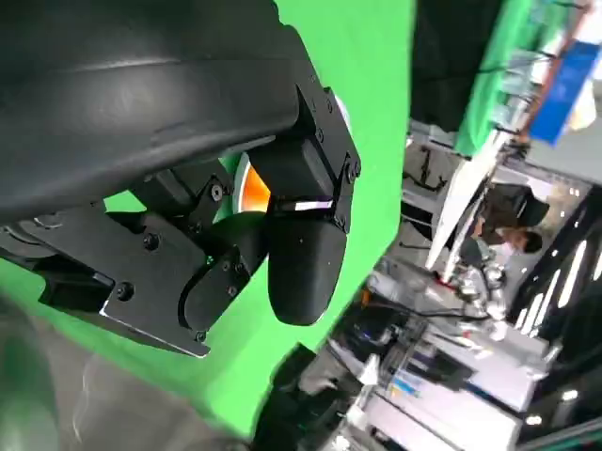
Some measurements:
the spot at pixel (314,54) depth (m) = 0.39
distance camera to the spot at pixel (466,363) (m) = 3.24
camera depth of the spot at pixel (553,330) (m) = 4.15
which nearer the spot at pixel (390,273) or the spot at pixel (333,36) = spot at pixel (333,36)
